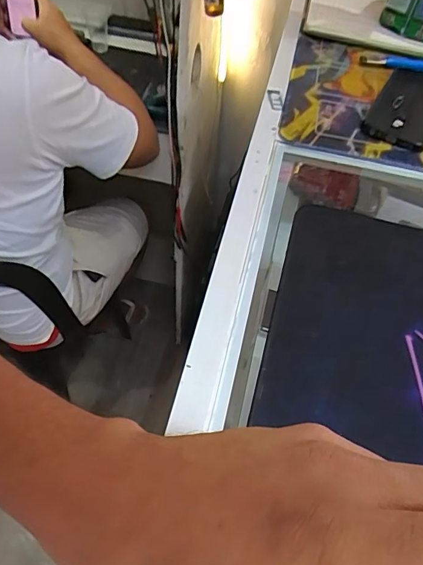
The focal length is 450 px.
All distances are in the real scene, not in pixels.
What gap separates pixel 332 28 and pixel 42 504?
28.65 inches

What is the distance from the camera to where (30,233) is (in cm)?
84.6

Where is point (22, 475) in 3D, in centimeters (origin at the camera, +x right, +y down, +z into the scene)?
(-7.1, 7.3, 15.9)

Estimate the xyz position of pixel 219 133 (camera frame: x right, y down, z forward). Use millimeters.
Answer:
(28, -414, 1445)

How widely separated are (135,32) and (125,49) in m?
0.05

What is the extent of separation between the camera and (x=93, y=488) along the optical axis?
0.14 metres

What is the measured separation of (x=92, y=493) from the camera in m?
0.14

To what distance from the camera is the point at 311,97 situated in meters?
0.59

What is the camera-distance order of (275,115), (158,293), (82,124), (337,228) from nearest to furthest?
(337,228) → (275,115) → (82,124) → (158,293)

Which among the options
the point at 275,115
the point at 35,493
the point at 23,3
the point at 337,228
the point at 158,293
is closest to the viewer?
the point at 35,493

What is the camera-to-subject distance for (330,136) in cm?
53.7

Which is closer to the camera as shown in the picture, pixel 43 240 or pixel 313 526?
pixel 313 526

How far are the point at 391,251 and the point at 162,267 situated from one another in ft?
4.60

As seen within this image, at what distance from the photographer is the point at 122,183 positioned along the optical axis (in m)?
1.23

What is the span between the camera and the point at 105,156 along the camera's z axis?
0.85m

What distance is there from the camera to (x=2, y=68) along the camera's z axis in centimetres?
71.0

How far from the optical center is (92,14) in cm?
121.5

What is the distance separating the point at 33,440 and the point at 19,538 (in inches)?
49.84

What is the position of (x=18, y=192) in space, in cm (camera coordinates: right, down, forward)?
(-31.7, -13.5, 79.6)

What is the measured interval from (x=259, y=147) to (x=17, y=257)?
52.5 cm

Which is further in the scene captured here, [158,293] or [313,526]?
[158,293]

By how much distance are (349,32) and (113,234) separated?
0.70 m

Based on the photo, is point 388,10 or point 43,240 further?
point 43,240
